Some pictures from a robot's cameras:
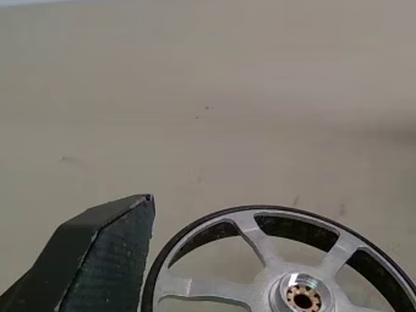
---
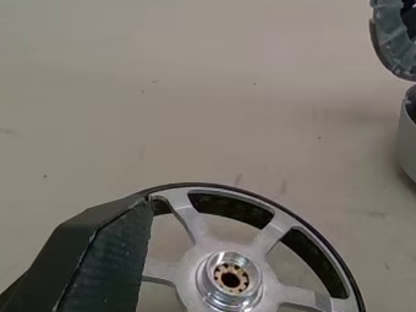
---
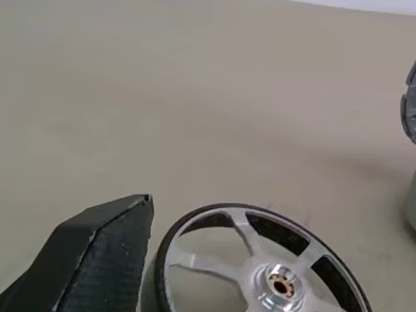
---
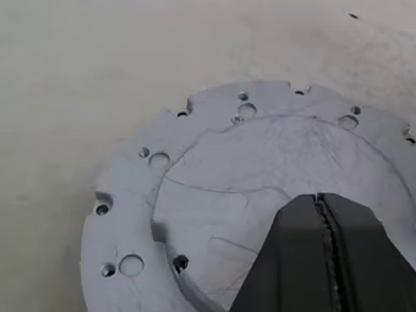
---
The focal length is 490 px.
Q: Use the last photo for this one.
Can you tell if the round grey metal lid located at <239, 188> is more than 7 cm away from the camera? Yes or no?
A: yes
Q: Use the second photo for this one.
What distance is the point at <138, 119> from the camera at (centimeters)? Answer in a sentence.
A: Looking through the camera, the point at <138, 119> is about 26.8 cm away.
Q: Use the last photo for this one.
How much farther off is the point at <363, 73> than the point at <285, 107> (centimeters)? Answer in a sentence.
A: How much farther the point at <363, 73> is than the point at <285, 107> from the camera: 7.9 cm.
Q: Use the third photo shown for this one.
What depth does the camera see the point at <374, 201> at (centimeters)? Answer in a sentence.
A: The z-distance from the camera to the point at <374, 201> is 27.0 cm.
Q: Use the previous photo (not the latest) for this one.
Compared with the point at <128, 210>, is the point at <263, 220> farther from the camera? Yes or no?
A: yes
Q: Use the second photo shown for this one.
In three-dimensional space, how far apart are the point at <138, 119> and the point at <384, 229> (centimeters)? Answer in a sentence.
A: distance from the point at <138, 119> to the point at <384, 229> is roughly 14.4 cm
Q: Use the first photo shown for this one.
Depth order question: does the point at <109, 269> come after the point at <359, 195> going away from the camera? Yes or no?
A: no
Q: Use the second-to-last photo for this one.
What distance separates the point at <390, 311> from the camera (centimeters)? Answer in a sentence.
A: The z-distance from the camera to the point at <390, 311> is 19.6 cm.
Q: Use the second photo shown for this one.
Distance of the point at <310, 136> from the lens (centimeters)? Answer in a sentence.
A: Seen from the camera, the point at <310, 136> lies at a depth of 24.8 cm.
